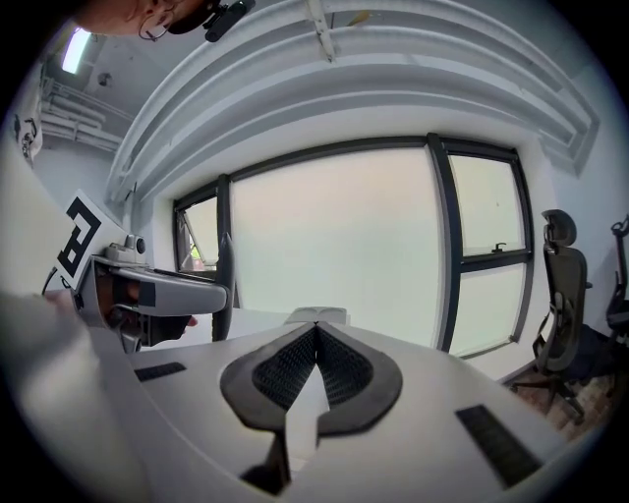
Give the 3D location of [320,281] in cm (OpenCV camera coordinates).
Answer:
(2.2, 21.7, 102.1)

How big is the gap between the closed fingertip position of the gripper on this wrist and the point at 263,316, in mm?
675

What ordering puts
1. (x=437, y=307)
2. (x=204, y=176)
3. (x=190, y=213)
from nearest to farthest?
(x=437, y=307)
(x=204, y=176)
(x=190, y=213)

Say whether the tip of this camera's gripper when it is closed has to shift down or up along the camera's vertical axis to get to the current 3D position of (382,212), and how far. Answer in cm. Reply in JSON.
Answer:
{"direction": "up", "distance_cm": 29.8}

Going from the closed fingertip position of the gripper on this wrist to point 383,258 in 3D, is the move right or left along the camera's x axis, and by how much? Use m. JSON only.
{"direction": "right", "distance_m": 0.435}

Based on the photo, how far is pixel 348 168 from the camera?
3.068 feet

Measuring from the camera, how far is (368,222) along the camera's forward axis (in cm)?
92.7

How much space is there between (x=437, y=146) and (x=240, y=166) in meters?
1.451

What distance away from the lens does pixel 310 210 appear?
1.013 metres

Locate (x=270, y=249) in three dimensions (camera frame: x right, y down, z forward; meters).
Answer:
(-0.358, -0.011, 1.100)

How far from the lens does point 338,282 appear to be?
99.3cm

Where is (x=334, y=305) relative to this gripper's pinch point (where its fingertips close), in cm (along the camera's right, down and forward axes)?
(12.7, 33.4, 90.2)

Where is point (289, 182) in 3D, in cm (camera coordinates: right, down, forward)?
(-21.1, -50.9, 103.8)

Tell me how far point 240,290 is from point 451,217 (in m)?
1.668

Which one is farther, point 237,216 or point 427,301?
point 237,216

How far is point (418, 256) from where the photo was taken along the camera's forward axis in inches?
33.85

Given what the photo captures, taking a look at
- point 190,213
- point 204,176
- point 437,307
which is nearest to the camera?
point 437,307

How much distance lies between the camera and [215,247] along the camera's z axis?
123.1 cm

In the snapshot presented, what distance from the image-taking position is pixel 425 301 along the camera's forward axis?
0.857m

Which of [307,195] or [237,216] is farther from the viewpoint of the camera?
[237,216]

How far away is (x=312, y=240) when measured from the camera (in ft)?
3.348

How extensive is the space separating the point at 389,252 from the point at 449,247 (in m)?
0.387

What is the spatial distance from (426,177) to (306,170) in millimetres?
843

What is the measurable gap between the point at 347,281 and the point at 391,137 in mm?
1034

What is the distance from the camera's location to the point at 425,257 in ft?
2.782

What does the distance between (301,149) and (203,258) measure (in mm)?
1368

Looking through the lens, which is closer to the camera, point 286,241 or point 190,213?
point 286,241
